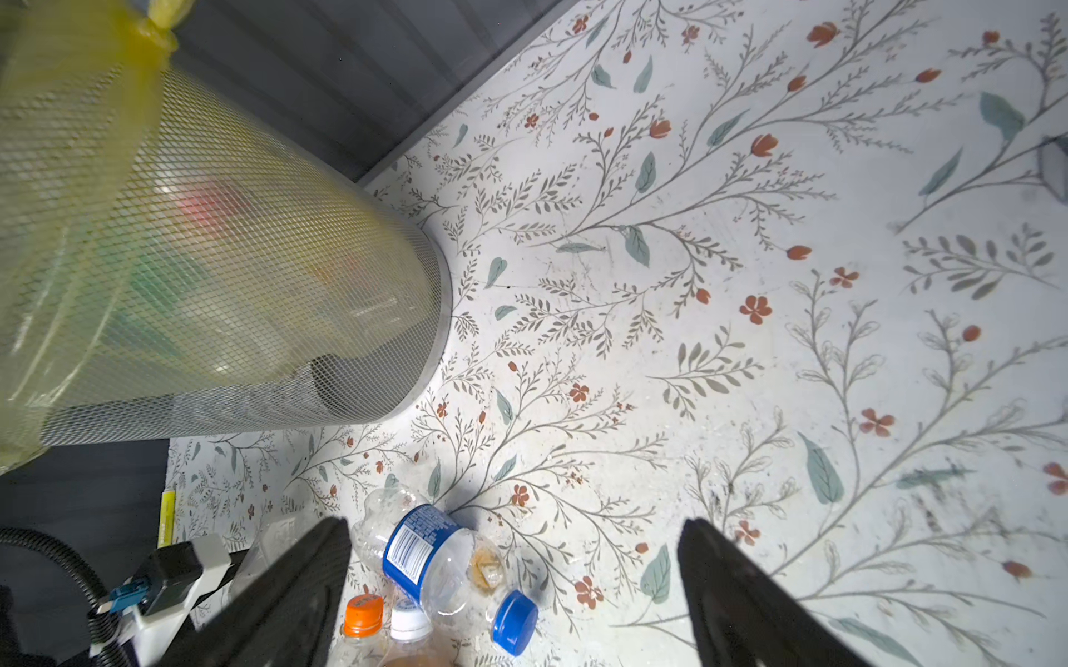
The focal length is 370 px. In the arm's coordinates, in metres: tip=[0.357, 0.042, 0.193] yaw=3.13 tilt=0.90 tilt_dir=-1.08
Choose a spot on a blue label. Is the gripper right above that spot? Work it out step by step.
Blue label: pixel (424, 529)
Spot straight below the gripper: (663, 485)
Gap right in the picture ≈ -0.166 m
Gap up in the picture ≈ -0.035 m
Picture right, in the arm's axes = (cos(yaw), sin(yaw)) = (cos(3.13), sin(3.13)) = (-1.000, 0.012)
Picture up, in the arm's axes = (-sin(yaw), cos(yaw)) = (-0.012, -1.000)
Move = gap right × picture right + gap up × picture up = -0.166 × (-1.000, 0.012) + (-0.035) × (-0.012, -1.000) = (0.166, 0.033) m
New position = tip + move = (0.357, 0.042) + (0.166, 0.033) = (0.523, 0.075) m
Distance to move = √(0.166² + 0.033²) = 0.169 m
Lined up (within 0.02 m)? 0.169 ≥ 0.02, so no
